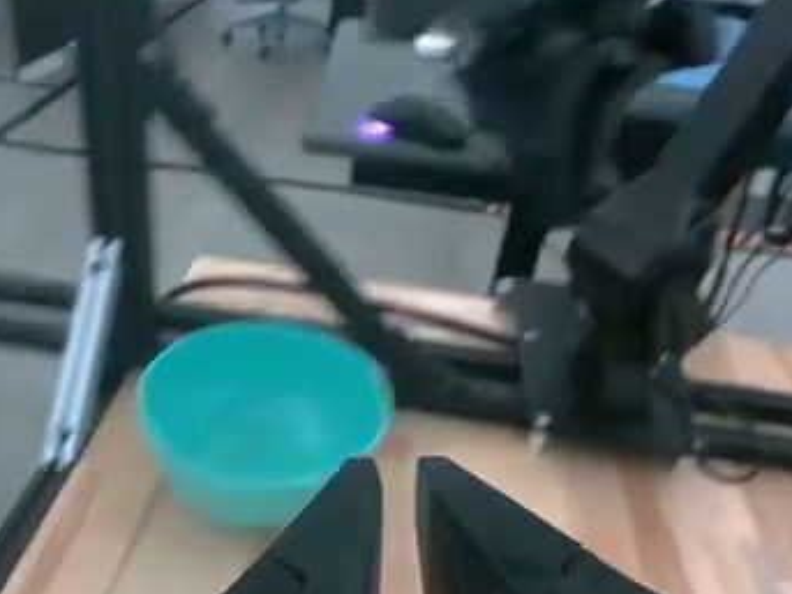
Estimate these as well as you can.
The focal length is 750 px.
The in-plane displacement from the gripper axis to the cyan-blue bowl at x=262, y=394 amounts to 5.3 cm left and 14.7 cm down.
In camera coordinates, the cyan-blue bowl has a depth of 50.6 cm.
